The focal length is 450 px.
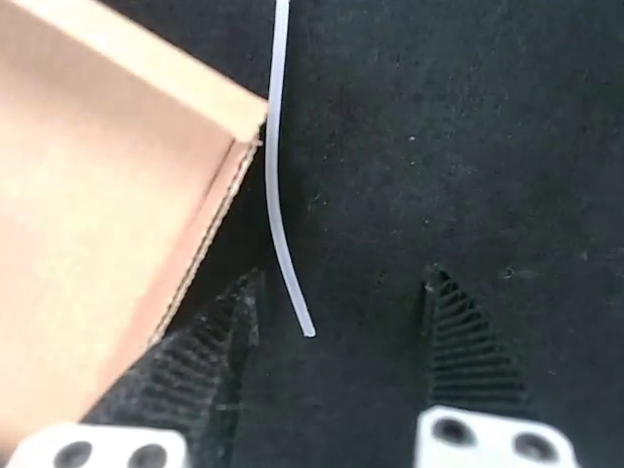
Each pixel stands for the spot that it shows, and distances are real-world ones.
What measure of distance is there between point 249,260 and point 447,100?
0.270ft

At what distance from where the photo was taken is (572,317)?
0.167 m

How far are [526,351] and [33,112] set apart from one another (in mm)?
184

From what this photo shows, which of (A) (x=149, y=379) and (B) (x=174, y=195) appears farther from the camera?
(B) (x=174, y=195)

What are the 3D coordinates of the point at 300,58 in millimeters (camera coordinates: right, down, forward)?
(-3, -54, 139)

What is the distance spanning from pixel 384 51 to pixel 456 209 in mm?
57

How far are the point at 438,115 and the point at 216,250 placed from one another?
0.275 ft

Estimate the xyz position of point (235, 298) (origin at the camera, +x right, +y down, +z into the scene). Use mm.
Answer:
(-20, 17, 121)

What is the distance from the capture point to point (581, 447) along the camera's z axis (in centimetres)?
18.0

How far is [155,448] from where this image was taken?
0.076m

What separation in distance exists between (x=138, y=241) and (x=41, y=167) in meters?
0.036

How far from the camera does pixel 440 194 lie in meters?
0.152

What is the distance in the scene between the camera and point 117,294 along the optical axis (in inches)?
6.01

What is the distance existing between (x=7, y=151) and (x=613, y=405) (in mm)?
233

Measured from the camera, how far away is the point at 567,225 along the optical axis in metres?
0.158

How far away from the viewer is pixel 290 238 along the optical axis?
152 millimetres

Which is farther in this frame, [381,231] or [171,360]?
[381,231]

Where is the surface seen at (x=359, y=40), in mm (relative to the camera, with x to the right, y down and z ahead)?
(15, -59, 140)

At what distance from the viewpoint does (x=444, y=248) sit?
0.157 metres

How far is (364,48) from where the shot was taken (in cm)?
14.0
